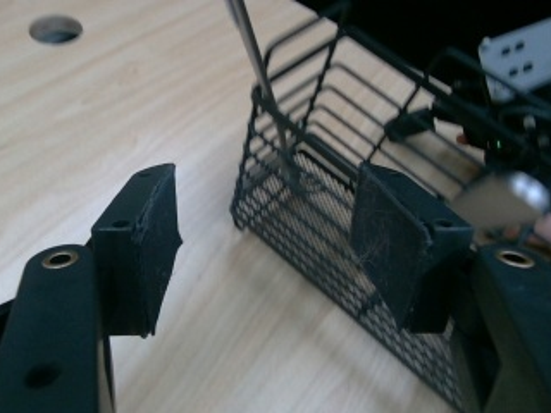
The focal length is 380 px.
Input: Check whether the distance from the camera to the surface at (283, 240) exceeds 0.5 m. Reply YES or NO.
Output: NO.
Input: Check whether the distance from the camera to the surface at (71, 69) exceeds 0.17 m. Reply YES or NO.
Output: YES.
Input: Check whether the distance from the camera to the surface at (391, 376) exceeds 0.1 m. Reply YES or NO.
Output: YES.
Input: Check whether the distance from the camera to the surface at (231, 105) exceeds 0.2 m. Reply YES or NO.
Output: YES.
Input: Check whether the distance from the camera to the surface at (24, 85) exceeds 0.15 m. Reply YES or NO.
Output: YES.
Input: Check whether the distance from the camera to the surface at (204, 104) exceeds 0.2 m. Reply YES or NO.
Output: YES.
